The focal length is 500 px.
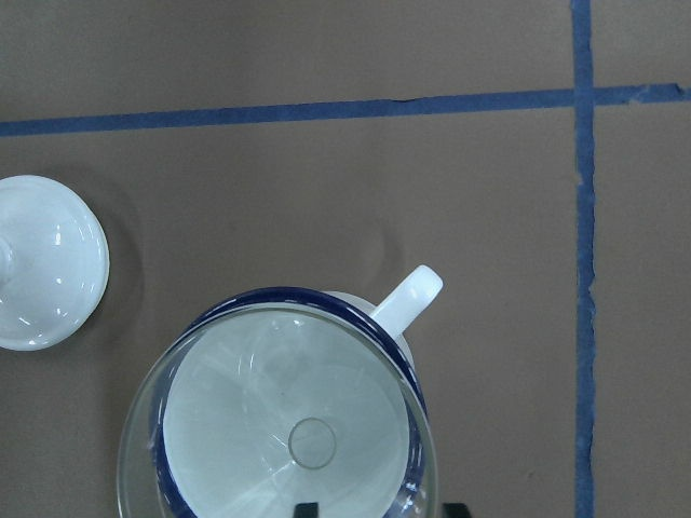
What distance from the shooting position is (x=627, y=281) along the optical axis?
12.54 inches

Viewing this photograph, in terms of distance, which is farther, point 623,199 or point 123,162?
point 123,162

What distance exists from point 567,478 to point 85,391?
1.029ft

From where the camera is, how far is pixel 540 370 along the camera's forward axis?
31.7 centimetres

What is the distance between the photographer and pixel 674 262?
0.317 meters

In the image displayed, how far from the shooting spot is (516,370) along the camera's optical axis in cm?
31.9

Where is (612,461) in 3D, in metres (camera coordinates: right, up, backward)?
(0.165, -0.123, -0.309)

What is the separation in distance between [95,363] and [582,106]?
1.187ft

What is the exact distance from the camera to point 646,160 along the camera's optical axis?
322mm

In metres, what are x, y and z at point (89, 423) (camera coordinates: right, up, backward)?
(-0.169, -0.106, -0.330)

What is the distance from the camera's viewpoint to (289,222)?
1.105 ft

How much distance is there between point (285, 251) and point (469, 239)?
0.121 m

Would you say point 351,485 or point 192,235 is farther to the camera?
point 192,235

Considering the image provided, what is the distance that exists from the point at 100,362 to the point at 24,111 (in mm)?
187

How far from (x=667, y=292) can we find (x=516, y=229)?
0.102 meters

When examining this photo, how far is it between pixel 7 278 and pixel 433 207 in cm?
27.8

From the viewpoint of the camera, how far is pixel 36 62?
0.359 metres

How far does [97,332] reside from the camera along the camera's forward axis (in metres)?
0.336

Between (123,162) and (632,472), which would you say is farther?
(123,162)

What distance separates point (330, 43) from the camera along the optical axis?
343mm

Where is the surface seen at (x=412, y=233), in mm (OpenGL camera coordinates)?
(44, 19, -331)
